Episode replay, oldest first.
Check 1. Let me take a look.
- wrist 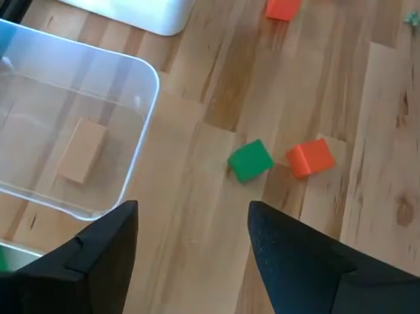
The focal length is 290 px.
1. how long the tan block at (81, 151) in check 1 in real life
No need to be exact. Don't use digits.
Six centimetres.
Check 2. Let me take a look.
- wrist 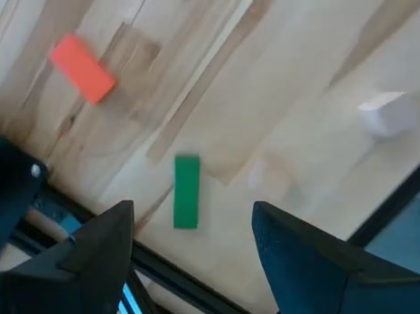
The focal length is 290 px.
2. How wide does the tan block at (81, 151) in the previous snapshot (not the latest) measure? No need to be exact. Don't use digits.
Three centimetres.
